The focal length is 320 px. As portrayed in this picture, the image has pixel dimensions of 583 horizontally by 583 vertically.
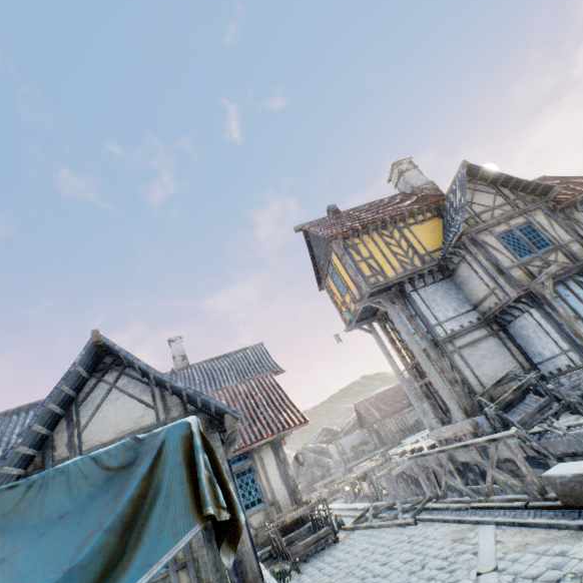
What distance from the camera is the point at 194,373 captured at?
19.7 meters

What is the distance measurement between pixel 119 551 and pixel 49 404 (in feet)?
15.0

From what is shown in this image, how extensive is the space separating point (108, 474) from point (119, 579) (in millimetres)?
1017

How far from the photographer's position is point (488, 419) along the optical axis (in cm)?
1151

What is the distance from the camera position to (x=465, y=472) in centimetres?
1360

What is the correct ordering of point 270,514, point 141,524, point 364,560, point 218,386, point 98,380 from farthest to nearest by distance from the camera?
point 218,386 → point 270,514 → point 98,380 → point 364,560 → point 141,524

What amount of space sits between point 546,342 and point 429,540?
957cm

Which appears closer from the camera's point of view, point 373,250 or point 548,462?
point 548,462

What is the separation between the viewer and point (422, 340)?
1372 cm

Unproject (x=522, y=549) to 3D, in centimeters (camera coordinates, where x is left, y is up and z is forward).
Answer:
(-307, -344, 435)

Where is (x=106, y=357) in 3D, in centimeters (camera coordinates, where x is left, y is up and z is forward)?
(466, -165, 798)

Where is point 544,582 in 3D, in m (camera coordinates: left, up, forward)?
(-2.73, -3.15, 3.54)

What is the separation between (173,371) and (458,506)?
55.7ft

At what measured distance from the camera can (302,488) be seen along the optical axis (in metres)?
46.4

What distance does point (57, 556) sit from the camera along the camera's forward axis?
3077 millimetres

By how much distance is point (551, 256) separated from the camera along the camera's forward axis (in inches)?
495

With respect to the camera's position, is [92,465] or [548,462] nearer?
[92,465]

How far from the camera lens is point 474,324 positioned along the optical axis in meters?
13.8

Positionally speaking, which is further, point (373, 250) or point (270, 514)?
point (373, 250)

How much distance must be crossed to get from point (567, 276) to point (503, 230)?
2783 mm

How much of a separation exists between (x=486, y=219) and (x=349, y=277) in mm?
6099

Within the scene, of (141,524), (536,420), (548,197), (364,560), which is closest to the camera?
(141,524)

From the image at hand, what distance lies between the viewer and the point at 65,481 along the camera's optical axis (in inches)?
142
